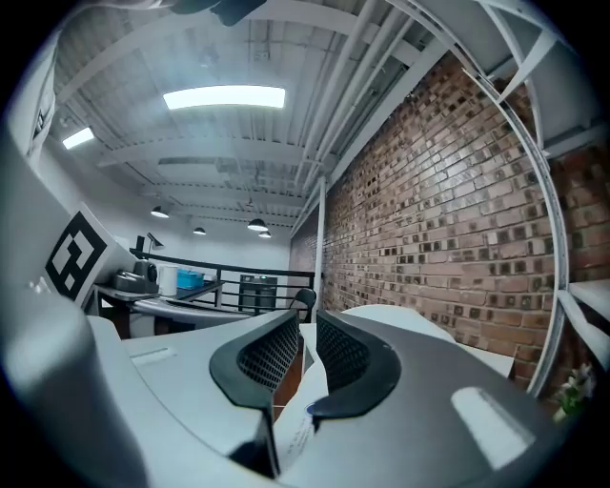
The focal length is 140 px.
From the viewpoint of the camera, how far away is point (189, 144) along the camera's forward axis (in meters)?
1.807

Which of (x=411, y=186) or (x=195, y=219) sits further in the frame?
(x=195, y=219)

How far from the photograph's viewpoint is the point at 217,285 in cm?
161.2

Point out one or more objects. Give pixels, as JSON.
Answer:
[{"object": "cushion", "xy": [400, 314]}]

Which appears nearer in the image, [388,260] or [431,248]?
[431,248]

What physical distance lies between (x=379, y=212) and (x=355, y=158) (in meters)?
0.886

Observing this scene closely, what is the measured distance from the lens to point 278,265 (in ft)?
15.641

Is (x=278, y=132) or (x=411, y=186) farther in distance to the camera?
(x=278, y=132)

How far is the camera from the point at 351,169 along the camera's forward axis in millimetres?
1647

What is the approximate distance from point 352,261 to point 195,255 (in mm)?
5186

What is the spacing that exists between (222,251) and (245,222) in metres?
1.257

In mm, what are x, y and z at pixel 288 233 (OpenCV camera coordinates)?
(-631, -244, 4967)

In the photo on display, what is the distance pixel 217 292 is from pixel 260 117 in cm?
251.9

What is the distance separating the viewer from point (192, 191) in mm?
3390

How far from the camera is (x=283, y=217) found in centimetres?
473.1

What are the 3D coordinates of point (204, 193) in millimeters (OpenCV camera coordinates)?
(-2892, -1308, 3477)

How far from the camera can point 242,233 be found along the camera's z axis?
4.613 meters

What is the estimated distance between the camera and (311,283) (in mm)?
2206
